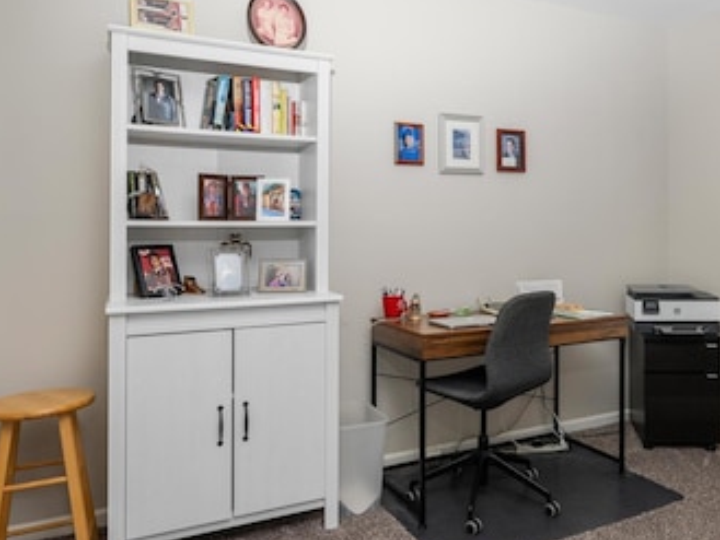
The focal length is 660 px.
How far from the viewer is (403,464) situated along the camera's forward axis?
3.47m

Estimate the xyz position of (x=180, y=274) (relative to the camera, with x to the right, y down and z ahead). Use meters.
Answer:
(-0.73, 0.01, 2.97)

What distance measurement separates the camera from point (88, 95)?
2.86 meters

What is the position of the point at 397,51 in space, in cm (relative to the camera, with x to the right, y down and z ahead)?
(20, -112, 334)

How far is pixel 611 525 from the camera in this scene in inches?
104

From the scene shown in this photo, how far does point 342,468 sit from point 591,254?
77.0 inches

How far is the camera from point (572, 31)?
3.72 metres

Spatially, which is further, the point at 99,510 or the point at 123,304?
the point at 99,510

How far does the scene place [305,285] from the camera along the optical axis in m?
2.99

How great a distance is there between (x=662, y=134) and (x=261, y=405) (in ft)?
9.84

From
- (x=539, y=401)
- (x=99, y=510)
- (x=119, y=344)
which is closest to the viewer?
(x=119, y=344)

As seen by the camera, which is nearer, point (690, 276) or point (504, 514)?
point (504, 514)

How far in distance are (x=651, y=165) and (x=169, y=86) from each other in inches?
113

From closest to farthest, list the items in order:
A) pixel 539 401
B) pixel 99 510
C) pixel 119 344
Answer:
1. pixel 119 344
2. pixel 99 510
3. pixel 539 401

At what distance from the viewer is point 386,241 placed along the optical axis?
339 cm

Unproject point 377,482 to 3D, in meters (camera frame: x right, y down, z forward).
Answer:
(0.10, 0.93, 2.99)

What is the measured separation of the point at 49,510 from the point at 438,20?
281 cm

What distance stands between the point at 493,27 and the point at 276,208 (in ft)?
5.47

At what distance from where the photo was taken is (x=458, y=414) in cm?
358

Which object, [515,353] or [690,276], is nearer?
[515,353]

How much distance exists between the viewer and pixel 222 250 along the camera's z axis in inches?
113

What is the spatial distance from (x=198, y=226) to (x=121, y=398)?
0.70 metres

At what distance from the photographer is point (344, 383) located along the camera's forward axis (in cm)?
332
